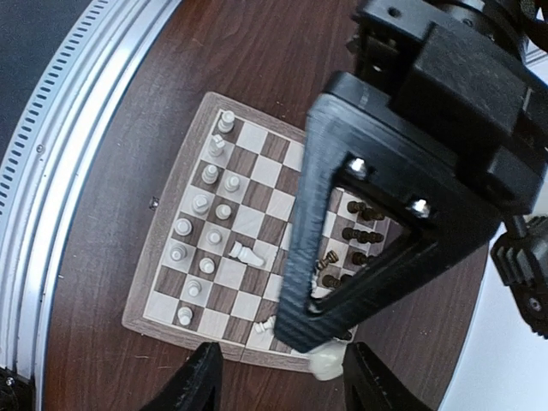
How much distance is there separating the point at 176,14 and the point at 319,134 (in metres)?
0.39

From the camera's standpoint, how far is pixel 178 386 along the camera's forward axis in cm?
6.4

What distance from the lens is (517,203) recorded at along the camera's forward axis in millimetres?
56

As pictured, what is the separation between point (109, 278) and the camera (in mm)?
290

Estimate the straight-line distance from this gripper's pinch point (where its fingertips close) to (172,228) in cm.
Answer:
23.5

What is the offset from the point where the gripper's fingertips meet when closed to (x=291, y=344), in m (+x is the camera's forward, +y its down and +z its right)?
(0.001, -0.006, 0.003)

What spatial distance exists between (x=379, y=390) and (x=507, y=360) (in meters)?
0.58

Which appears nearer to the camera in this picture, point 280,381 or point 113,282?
point 113,282

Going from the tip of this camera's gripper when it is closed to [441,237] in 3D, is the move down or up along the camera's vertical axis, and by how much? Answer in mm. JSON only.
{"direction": "up", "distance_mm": 45}

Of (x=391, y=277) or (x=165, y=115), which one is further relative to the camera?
(x=165, y=115)

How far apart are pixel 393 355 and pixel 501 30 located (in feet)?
1.53

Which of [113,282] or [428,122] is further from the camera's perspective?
[113,282]

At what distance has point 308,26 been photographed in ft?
1.30

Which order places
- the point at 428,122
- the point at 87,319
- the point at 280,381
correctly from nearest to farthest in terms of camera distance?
the point at 428,122 < the point at 87,319 < the point at 280,381

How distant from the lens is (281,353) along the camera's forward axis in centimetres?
32.1

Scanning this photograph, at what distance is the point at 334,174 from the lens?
81 mm

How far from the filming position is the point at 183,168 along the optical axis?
30.4 cm

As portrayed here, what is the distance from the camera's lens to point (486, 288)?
487mm

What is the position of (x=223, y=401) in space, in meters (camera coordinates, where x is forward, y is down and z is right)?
(0.317, 0.260, -0.072)

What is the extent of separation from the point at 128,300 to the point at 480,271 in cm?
61.4

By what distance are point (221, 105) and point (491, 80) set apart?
30.7 centimetres

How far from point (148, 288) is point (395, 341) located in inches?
14.64

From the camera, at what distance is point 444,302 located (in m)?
0.45

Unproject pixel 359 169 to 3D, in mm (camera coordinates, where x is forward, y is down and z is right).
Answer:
(78, -9, 22)

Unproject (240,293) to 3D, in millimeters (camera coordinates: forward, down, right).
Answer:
(312, 100, -43)

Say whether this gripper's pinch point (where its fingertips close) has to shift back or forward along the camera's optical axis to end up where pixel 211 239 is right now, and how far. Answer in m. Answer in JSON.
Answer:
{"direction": "forward", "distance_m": 0.214}

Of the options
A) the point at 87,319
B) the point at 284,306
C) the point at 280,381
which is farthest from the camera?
the point at 280,381
